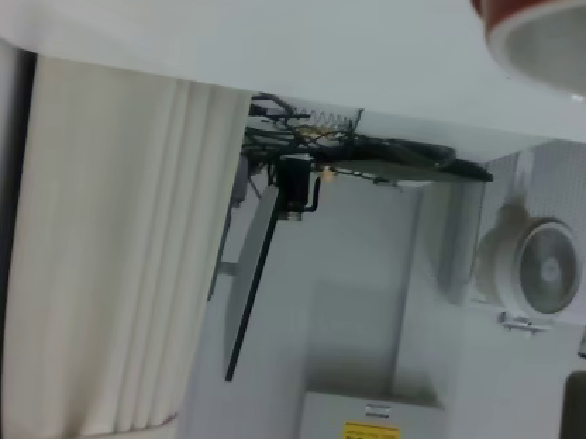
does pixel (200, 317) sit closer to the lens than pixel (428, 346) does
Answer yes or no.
Yes.
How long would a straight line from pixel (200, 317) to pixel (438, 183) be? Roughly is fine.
Roughly 2.7m.
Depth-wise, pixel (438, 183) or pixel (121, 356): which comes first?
Pixel (121, 356).
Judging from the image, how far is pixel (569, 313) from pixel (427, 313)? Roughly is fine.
Roughly 0.8m.
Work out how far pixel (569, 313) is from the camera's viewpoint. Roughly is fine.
Roughly 2.7m.
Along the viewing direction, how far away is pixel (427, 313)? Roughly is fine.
Roughly 3.4m.
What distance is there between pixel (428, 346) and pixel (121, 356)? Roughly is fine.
Roughly 2.8m.
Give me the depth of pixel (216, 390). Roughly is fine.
Roughly 3.5m.
